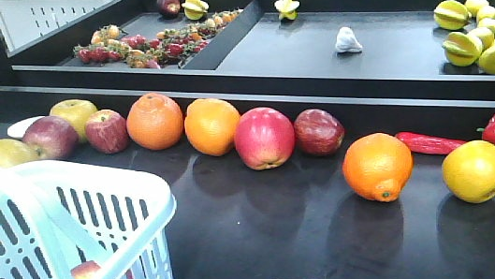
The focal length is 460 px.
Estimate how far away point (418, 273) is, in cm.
53.1
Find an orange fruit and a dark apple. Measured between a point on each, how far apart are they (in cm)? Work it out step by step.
Orange fruit: at (377, 162), depth ~ 59.6 cm
Dark apple: at (319, 131), depth ~ 70.8 cm
Gap across the image ~ 9.0 cm
Depth gap = 70.8 - 59.6 = 11.2 cm
Straight-line distance = sqrt(gap across the image**2 + depth gap**2) = sqrt(9.0**2 + 11.2**2) = 14.4 cm
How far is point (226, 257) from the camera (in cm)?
56.6
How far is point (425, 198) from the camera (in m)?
0.648
